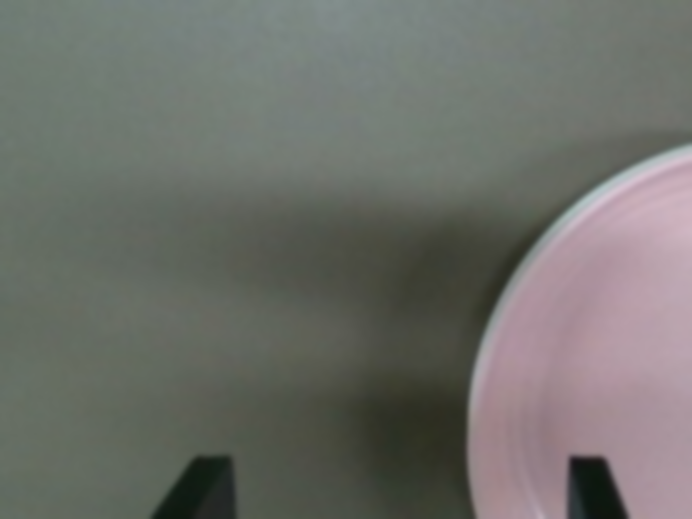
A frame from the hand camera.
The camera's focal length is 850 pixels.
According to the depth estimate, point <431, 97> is 289 millimetres from the camera.
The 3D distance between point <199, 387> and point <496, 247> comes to 116 millimetres.
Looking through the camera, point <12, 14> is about 289 millimetres away.
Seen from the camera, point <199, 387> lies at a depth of 314 millimetres.
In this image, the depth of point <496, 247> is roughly 299 millimetres.
